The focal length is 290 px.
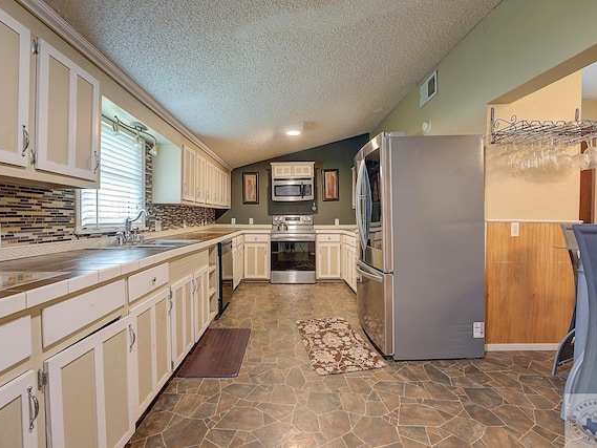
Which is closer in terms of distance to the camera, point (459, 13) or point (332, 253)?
point (459, 13)

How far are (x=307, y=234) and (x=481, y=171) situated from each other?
294 cm

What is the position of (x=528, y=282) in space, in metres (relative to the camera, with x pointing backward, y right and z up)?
(-2.45, 1.91, -0.49)

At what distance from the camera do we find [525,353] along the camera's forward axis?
7.94 ft

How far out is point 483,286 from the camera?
7.60 ft

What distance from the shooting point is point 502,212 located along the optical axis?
2420 millimetres

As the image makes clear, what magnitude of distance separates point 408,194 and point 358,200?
2.04ft

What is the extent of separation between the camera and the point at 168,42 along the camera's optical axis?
1739mm

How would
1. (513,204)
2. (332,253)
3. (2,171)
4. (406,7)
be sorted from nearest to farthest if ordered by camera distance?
(2,171), (406,7), (513,204), (332,253)

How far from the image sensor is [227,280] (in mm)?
3585

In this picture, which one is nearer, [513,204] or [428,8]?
[428,8]

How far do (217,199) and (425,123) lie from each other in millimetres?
3120

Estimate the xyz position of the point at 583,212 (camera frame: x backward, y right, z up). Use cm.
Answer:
(-369, 354, 14)

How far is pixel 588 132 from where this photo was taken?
2.18m

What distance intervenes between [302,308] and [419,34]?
9.91ft

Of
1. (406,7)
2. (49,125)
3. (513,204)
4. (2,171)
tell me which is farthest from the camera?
(513,204)

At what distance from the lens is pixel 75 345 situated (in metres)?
1.03

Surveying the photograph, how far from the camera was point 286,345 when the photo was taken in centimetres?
257

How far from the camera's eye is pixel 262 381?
200 centimetres

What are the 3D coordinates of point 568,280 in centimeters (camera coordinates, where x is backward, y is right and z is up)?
(-246, 224, -47)

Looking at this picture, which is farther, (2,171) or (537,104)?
(537,104)

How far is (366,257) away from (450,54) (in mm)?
2057

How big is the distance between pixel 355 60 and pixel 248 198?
3540mm
